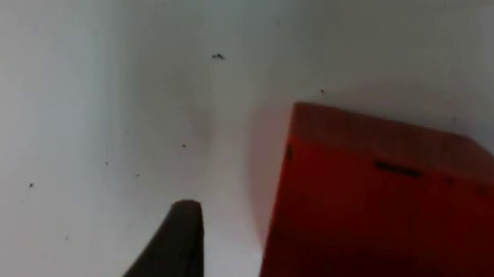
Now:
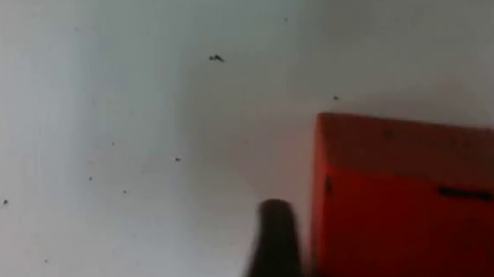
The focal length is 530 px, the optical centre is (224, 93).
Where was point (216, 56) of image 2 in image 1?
[218, 54]
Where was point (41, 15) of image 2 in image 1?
[63, 20]
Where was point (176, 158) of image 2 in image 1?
[182, 145]
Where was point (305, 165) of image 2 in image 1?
hidden
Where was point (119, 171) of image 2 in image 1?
[131, 158]
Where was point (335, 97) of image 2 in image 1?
[322, 91]
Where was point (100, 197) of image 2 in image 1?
[115, 181]
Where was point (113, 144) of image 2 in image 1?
[126, 134]
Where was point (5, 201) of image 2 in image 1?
[31, 184]
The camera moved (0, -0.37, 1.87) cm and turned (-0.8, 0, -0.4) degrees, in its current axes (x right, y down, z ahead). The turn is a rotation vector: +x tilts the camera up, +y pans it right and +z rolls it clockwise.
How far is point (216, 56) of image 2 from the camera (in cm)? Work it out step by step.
Same point in image 1: (218, 54)
Lens distortion: small
Without the rotation = (218, 54) rotated by (0.8, 0, 0.4) degrees = (218, 47)
Parallax in y = 47 - 56 = -9 px, too small to triangulate
Depth by eye ≈ 13.5 cm
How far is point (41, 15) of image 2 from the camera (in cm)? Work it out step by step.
Same point in image 1: (63, 20)
Lens distortion: small
Without the rotation = (63, 20) rotated by (0.8, 0, 0.4) degrees = (63, 11)
Parallax in x = 63 - 41 = 22 px
Pixels from centre = 63 - 224 = -161 px
Depth = (focal length · move right - pixels from centre · move ahead) / parallax = (530 · 0 - (-161) · 1.87) / 22 = (0 - (-301.07)) / 22 = 301.07 / 22 = 13.7 cm
